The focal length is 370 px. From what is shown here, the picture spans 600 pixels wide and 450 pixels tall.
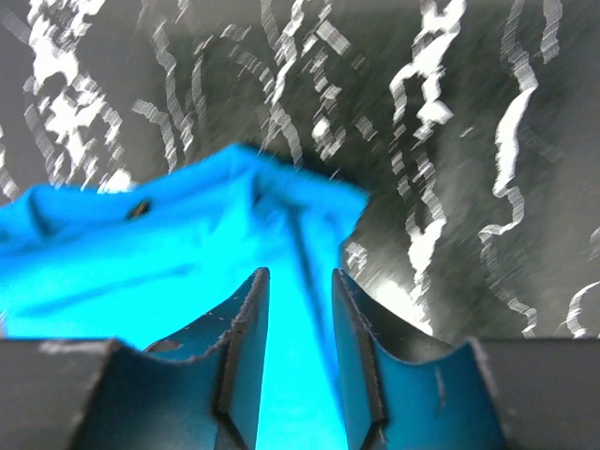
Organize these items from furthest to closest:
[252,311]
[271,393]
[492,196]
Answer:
[271,393] > [492,196] > [252,311]

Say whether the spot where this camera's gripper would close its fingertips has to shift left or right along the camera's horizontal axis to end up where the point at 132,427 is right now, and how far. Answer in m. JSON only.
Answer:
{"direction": "left", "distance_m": 0.016}

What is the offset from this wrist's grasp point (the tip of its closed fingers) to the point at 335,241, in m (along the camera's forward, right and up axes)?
(0.043, 0.018, 0.013)

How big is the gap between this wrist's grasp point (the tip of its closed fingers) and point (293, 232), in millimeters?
42

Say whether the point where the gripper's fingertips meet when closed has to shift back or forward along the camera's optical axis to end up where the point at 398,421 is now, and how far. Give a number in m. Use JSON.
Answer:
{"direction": "back", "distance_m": 0.092}

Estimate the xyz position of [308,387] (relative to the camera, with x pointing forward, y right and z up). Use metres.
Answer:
(0.203, 0.003, -0.088)

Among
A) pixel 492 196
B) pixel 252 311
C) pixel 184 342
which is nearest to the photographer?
pixel 184 342

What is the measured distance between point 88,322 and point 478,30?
0.27 m

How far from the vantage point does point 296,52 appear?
0.615 feet

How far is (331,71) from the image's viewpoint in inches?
7.33

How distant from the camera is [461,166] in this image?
0.18 m

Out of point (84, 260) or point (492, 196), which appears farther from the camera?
point (84, 260)

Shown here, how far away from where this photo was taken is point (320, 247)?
0.19 m

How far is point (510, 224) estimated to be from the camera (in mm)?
187

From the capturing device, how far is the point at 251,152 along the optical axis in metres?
0.21

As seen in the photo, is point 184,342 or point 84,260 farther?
point 84,260

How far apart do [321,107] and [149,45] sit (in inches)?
4.08

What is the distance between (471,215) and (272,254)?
10.5cm

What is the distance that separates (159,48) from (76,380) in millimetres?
214

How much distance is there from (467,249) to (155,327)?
7.34 inches

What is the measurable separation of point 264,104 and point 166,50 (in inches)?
2.52

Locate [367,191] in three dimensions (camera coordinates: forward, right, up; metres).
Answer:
(0.199, 0.034, 0.020)

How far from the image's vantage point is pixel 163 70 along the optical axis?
0.674 ft

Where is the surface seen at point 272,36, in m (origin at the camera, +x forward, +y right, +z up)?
(0.188, -0.016, 0.099)

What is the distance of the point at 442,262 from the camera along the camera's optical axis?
20.0 cm

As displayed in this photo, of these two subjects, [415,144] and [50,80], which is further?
[50,80]

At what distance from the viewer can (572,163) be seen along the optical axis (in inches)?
6.84
